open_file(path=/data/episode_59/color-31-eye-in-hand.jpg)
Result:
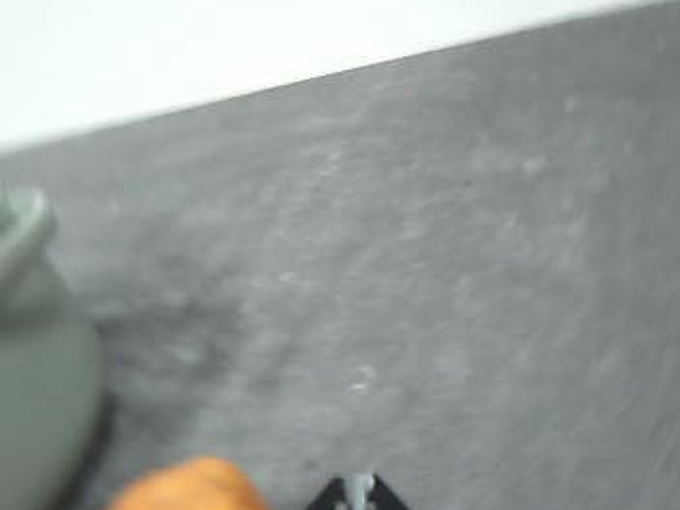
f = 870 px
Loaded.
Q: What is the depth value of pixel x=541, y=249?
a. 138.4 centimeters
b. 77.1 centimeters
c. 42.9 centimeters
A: c
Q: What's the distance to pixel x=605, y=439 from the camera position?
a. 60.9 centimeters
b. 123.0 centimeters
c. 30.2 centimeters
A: c
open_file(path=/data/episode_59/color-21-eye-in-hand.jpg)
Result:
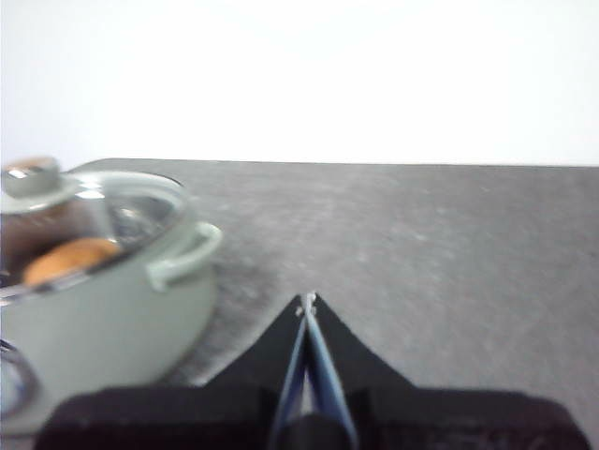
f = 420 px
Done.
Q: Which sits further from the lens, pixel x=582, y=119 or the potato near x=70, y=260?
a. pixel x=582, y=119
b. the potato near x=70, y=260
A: a
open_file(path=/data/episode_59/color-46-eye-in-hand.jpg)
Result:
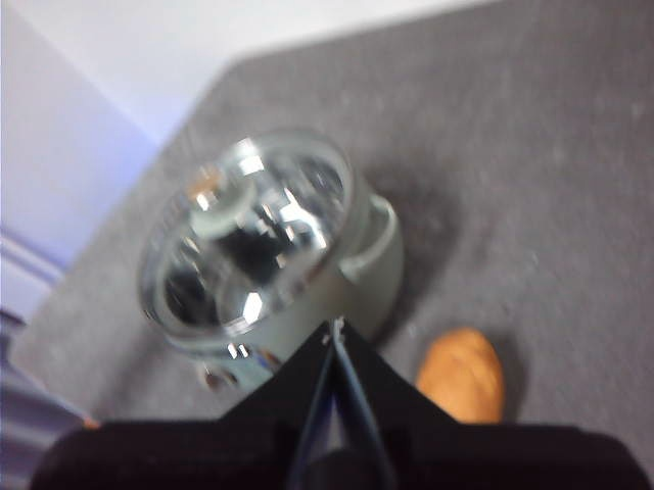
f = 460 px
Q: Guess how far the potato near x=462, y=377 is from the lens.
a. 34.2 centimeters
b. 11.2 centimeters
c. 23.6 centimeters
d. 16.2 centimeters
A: a
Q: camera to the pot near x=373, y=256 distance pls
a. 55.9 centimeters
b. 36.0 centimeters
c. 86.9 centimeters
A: b
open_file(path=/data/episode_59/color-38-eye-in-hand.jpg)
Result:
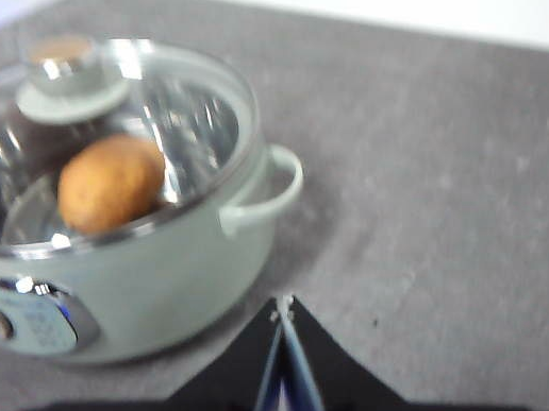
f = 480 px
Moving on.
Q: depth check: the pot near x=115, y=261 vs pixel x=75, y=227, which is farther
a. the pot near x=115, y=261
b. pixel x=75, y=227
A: b
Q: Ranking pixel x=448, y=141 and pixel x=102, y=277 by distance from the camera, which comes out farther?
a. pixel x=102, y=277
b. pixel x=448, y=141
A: b
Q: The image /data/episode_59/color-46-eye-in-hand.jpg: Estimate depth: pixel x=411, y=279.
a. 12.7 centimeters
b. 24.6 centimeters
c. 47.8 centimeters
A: c
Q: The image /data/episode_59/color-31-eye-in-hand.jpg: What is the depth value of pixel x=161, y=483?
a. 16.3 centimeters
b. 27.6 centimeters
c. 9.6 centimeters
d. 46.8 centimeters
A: b
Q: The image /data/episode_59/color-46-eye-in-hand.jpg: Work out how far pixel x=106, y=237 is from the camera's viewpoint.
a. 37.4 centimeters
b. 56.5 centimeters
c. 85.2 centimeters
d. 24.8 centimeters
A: c
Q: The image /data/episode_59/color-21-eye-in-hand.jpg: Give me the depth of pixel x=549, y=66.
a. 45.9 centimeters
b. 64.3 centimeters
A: b
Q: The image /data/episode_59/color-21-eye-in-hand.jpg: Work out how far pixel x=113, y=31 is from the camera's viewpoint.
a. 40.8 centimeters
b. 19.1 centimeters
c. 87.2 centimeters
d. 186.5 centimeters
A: c
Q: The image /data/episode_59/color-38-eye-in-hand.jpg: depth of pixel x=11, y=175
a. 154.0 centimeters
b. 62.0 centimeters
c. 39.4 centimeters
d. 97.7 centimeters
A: c
